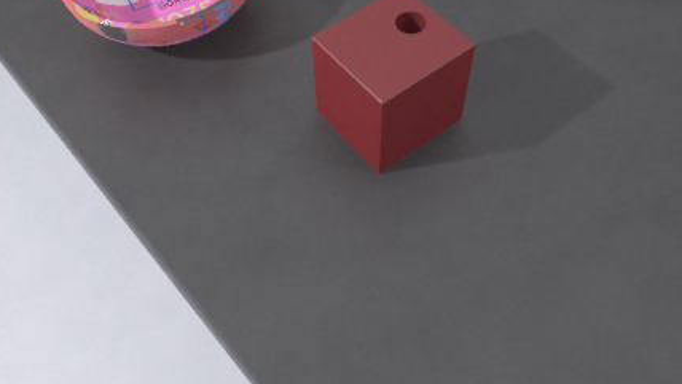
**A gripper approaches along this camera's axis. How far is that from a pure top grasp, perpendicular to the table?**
32°

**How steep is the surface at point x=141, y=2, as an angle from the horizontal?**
0°

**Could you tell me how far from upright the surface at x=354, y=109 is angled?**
0°

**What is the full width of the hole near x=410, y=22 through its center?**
2.0 centimetres

